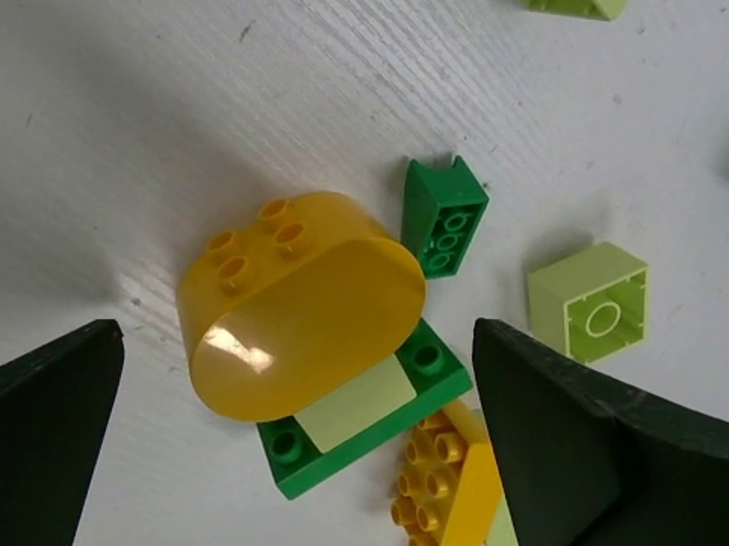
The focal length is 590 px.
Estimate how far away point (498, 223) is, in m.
0.187
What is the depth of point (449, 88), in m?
0.161
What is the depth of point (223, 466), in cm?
19.9
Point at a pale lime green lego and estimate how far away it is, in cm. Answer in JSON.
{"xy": [589, 297], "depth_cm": 18.9}
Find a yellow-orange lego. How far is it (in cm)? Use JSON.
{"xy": [300, 300], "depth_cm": 13.9}
